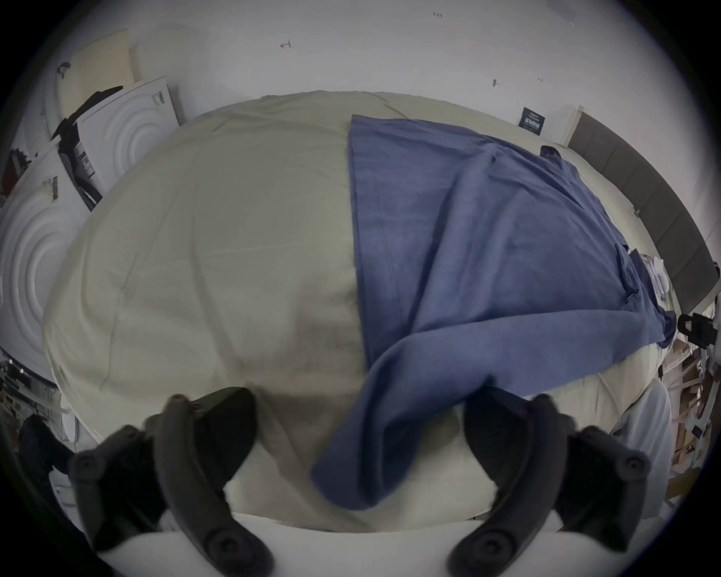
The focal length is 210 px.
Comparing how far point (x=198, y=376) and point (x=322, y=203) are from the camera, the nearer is point (x=198, y=376).
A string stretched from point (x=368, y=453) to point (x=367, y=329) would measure 3 in.
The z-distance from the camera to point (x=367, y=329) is 5 in.
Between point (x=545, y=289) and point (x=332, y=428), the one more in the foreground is point (x=332, y=428).
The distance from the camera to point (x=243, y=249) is 6 in.
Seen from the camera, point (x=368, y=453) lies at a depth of 3 in.
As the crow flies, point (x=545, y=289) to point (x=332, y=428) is 8 in.
